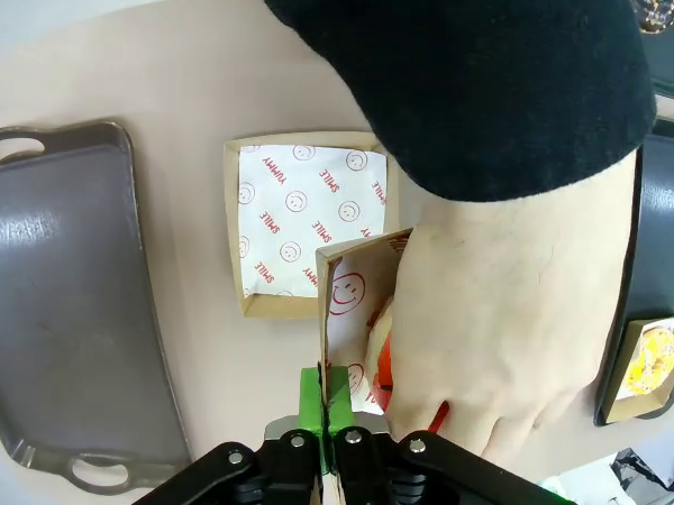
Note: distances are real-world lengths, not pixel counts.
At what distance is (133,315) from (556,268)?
348 mm

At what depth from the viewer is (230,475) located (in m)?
0.088

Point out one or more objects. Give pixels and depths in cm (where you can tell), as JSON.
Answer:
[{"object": "red donut", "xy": [383, 366]}, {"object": "box wall", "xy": [355, 294], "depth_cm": 14.1}]

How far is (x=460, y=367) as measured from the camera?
13.7 centimetres

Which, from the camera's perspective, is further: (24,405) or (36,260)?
(24,405)

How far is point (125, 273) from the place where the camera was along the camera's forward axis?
0.332 metres

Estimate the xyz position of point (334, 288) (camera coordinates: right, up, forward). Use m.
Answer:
(-0.001, -0.012, 0.135)

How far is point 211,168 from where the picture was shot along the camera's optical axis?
0.321m

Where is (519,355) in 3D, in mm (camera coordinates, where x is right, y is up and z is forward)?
(65, -36, 133)

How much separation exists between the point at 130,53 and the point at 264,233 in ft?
0.654

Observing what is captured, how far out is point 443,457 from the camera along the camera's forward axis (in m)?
0.088

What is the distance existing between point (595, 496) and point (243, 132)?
85.7 cm

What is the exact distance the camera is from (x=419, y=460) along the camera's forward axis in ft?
0.291

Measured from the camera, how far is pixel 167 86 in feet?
0.979

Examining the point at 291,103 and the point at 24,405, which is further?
the point at 24,405

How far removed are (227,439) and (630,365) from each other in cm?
47.4

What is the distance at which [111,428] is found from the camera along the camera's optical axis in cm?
37.6

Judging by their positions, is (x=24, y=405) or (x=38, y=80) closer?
(x=38, y=80)
